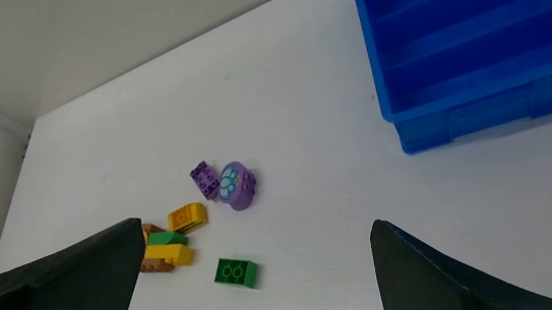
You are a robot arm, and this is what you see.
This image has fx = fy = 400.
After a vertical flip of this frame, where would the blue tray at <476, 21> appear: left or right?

right

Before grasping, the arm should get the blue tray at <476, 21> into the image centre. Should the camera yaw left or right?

right

